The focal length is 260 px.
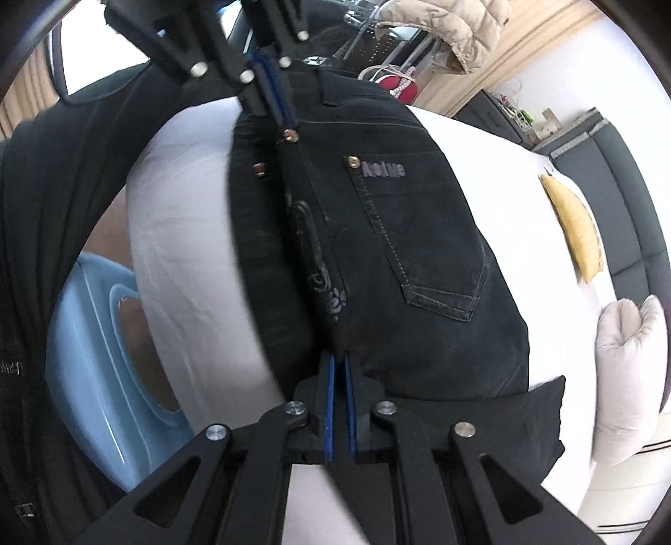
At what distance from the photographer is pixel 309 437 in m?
0.074

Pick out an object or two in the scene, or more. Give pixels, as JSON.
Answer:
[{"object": "blue tub", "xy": [97, 356]}]

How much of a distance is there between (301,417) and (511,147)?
948 millimetres

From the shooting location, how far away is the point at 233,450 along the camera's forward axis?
0.213ft

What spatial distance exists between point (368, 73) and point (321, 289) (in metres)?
1.427

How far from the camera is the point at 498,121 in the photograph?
1.184 m

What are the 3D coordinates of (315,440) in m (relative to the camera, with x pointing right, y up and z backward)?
(-0.006, -0.047, -0.073)

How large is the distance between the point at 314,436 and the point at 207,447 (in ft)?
0.112

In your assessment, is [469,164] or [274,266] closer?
[274,266]

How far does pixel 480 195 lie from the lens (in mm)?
357

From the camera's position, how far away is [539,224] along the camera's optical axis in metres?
0.487

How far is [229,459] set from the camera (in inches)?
2.42

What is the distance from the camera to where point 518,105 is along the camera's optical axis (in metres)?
1.141

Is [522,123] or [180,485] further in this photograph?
[522,123]

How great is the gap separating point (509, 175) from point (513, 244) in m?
0.263

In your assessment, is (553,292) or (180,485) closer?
(180,485)

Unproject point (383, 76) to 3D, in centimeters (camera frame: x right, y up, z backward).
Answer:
(23.8, 108.8, -95.1)

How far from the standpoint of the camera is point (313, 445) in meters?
0.070
